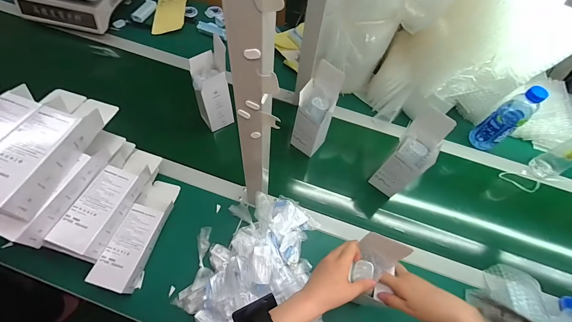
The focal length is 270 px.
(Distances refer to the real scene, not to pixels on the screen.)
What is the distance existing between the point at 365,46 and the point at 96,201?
0.680 m

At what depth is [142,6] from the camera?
977 mm

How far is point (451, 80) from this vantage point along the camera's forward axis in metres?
0.632

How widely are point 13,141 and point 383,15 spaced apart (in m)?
0.717

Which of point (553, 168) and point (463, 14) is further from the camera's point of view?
point (553, 168)

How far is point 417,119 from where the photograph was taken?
1.957ft

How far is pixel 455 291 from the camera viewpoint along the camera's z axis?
1.972 ft

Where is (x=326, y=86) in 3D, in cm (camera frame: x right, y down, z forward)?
(9.2, -16.7, 62.1)

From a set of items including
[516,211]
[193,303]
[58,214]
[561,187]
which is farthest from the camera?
[516,211]

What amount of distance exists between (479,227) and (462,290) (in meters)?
0.633

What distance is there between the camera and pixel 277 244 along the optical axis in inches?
23.06

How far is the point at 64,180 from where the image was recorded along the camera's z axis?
0.460 m

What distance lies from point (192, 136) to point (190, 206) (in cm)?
58.5

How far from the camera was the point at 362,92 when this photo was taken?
2.833 feet

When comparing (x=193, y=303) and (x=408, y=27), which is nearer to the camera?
(x=193, y=303)

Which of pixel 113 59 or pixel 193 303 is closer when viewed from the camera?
pixel 193 303

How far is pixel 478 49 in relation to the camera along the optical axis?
573mm

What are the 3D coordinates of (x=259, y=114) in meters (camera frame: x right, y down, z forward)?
(-0.035, -0.061, 0.358)

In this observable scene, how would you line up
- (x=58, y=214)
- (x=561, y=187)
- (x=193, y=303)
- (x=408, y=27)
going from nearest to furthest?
1. (x=58, y=214)
2. (x=193, y=303)
3. (x=408, y=27)
4. (x=561, y=187)

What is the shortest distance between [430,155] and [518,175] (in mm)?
373

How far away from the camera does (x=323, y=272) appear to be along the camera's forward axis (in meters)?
0.433

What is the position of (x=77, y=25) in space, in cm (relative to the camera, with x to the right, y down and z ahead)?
(-68.0, -44.2, 89.4)

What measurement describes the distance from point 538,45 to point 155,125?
4.068 feet
